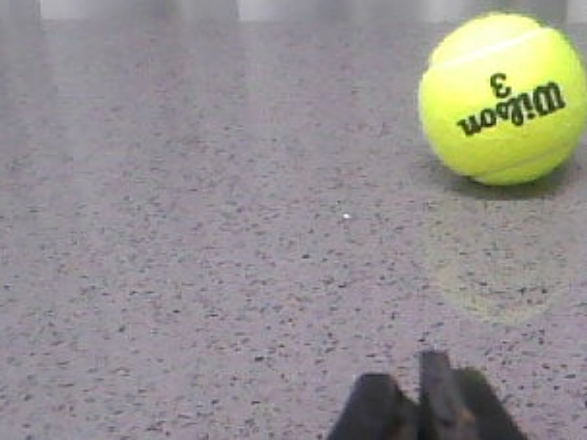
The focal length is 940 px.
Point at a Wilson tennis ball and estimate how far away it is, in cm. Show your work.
Pixel: (504, 97)
Edge pixels: (503, 14), (503, 184)
Size in the image = 184 - 14 = 170 px
Actual size ≈ 6.6 cm
Depth = focal length × actual size / size in the image = 940 × 6.6 / 170 = 36.5 cm
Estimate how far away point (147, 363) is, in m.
0.276
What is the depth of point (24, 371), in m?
0.275
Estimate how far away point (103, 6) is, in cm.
66.8
